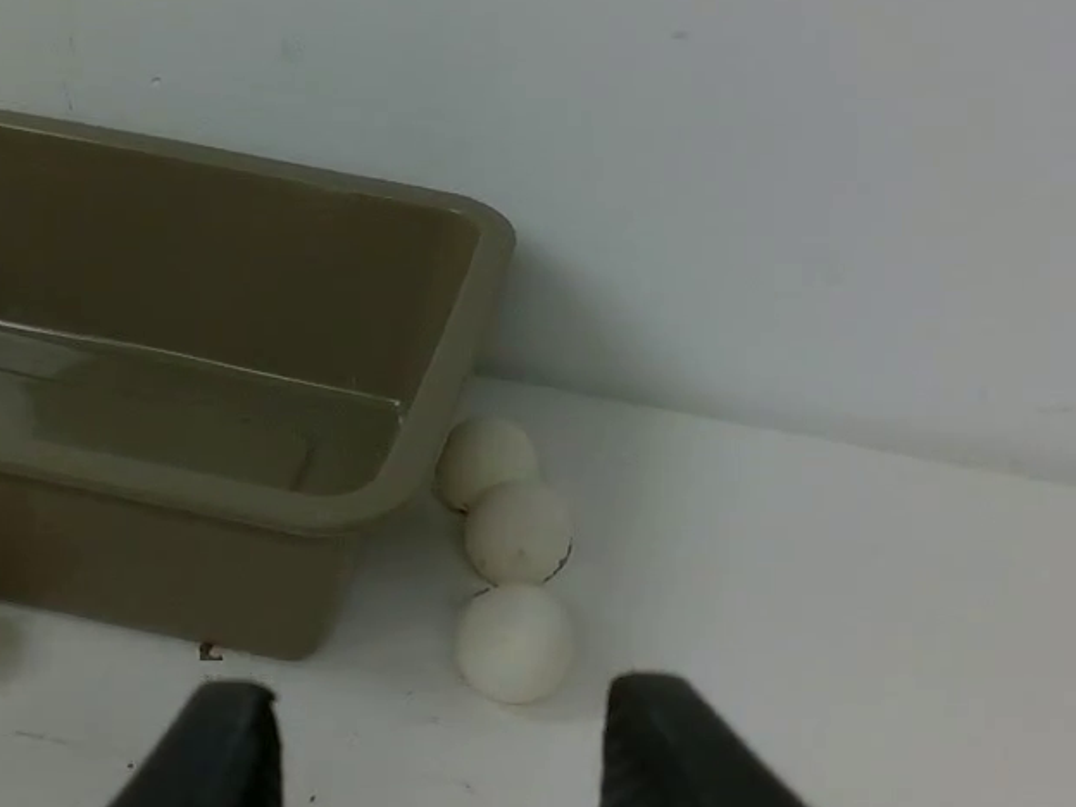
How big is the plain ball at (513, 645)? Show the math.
Real size: about 3.9 cm
Edges: (513, 585), (513, 704)
Size in the image = 704 - 585 = 119 px
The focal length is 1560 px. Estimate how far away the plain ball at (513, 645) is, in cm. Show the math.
Distance from the camera = focal length * real size / size in the image = 1560 * 3.9 / 119 = 51.1 cm
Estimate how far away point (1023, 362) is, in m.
0.649
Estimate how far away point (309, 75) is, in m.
0.645
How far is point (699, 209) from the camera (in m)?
0.641
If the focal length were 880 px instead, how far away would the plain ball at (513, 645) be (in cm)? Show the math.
Distance from the camera = focal length * real size / size in the image = 880 * 3.9 / 119 = 28.8 cm
